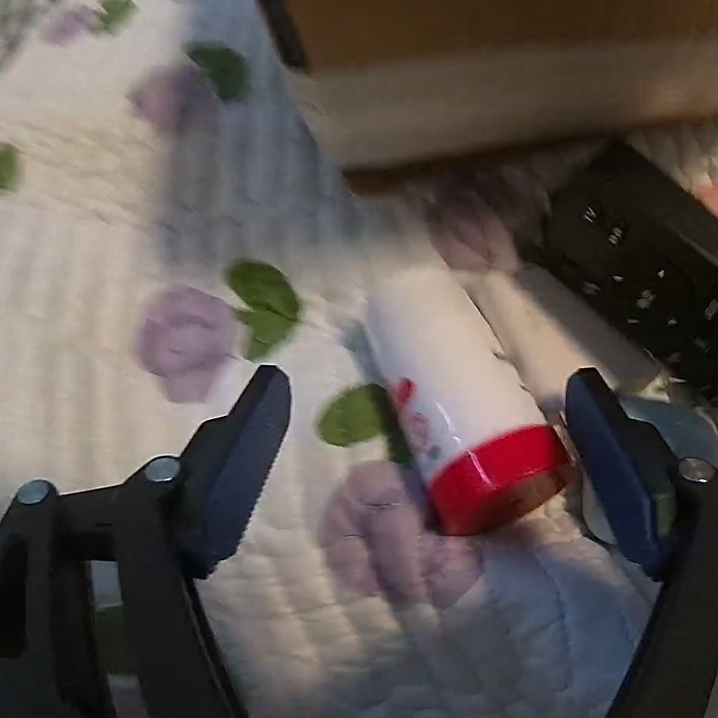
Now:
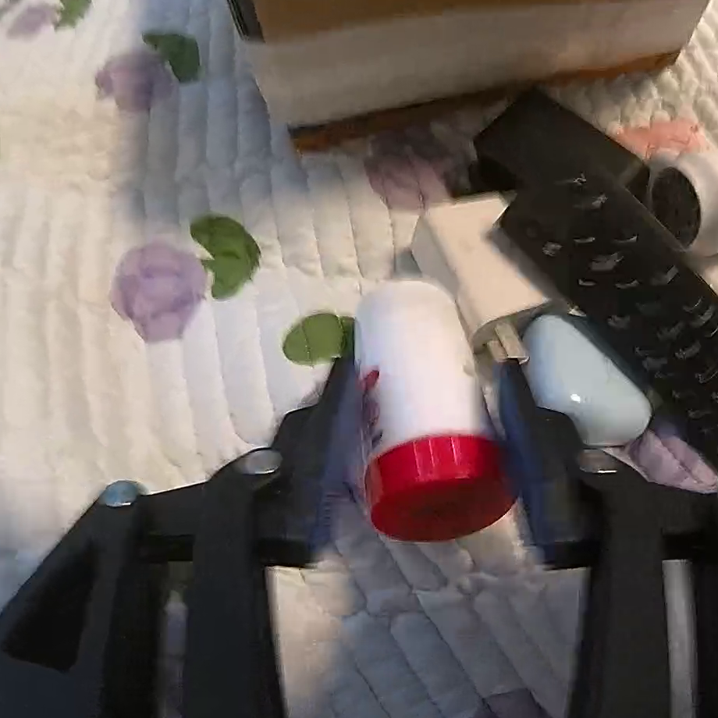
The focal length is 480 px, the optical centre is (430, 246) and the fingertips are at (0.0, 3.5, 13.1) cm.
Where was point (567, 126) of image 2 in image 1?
[654, 182]
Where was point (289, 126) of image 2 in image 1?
[340, 166]
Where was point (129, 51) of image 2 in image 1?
[169, 65]
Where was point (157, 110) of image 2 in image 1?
[196, 134]
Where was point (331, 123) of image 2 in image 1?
[387, 166]
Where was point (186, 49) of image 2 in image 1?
[234, 65]
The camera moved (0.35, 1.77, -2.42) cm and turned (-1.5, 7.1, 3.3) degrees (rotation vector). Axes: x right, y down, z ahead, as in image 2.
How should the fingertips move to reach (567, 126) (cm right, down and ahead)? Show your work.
Match in image 1: (654, 182)
Lens distortion: significant, but it mostly cancels in the depth
Without the rotation = (654, 182) rotated by (1.5, -7.1, -3.3) degrees = (582, 162)
Disparity in y = 162 − 126 = 36 px
Pixels from centre = 162 − 246 = -84 px
Depth = (focal length × move down − pixels from centre × move ahead) ÷ disparity = (480 × 1.77 − (-84) × (-2.42)) ÷ 36 = (849.6 − 203.28) ÷ 36 = 646.32 ÷ 36 = 18.0 cm
Right of the camera ≈ 5.4 cm
Down from the camera ≈ -4.7 cm
From the fingertips = (right, down, depth) − fingertips = (5.4, -4.7, 18.0) − (0.0, 3.5, 13.1) = (5.4, -8.2, 4.9) cm
Between the fingers? no
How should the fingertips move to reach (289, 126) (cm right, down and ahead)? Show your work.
Match in image 1: (340, 166)
Lens distortion: too large to triangulate
Depth ≈ 17.3 cm
Right of the camera ≈ -5.3 cm
Down from the camera ≈ -4.6 cm
From the fingertips = (right, down, depth) − fingertips = (-5.3, -4.6, 17.3) − (0.0, 3.5, 13.1) = (-5.3, -8.1, 4.2) cm
Between the fingers? no
